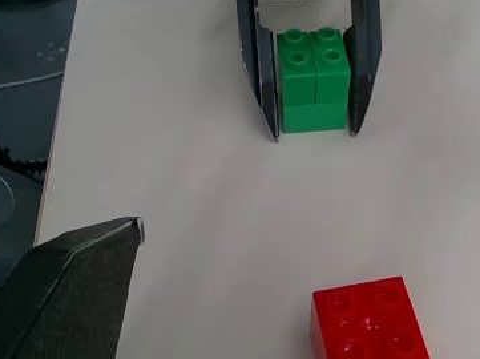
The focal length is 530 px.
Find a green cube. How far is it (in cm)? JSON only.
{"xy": [298, 76], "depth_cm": 22.9}
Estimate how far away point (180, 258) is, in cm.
21.8
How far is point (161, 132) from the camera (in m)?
0.259
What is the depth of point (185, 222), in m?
0.229
